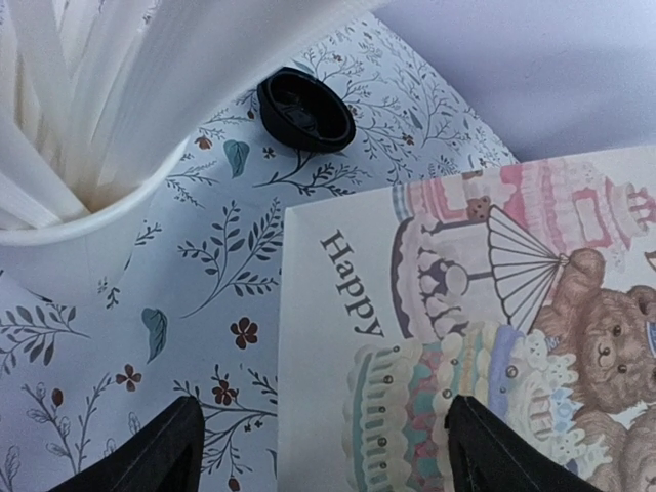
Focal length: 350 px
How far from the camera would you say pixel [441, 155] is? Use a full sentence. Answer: From the viewpoint of this photo, pixel [441, 155] is 39.2 centimeters away.
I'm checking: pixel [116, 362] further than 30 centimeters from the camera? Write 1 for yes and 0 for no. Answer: 0
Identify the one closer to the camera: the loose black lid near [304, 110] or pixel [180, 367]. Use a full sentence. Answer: In the depth comparison of the loose black lid near [304, 110] and pixel [180, 367], the closer one is pixel [180, 367].
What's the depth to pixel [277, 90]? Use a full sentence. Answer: Judging by eye, pixel [277, 90] is 26.8 centimeters from the camera.
